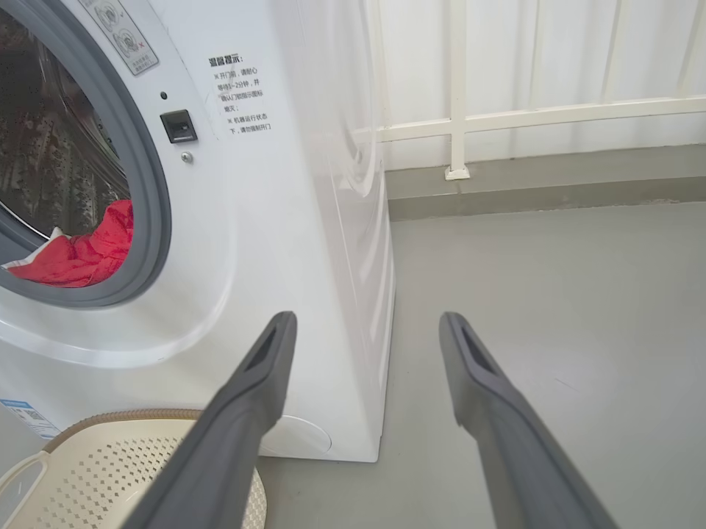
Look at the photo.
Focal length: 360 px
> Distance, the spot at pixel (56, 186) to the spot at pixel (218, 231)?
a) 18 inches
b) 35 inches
a
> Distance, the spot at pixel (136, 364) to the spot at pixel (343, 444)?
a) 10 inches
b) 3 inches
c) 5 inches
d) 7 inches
a
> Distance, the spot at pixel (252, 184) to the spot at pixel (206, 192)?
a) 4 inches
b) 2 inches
b
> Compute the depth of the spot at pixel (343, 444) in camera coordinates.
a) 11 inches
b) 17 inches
b
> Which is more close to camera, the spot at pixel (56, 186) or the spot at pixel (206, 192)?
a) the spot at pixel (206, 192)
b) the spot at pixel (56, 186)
a
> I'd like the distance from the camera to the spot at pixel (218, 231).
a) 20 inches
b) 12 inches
b
